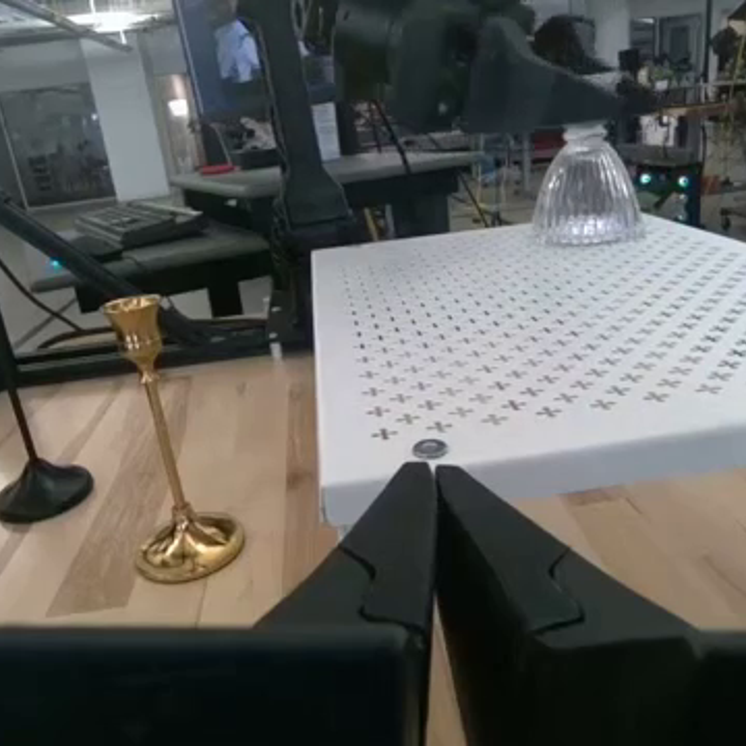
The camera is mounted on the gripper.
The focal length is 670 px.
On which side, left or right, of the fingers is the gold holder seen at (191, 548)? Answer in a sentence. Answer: To line up with the gold holder, the gripper must shift left.
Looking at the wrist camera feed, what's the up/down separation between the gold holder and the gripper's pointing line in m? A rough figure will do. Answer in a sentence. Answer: Aligning the fingers with the gold holder, as seen in the wrist camera, takes a vertical move of 0.19 m down.
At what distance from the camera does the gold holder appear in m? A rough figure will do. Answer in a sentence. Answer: In this image, the depth of the gold holder is roughly 0.41 m.
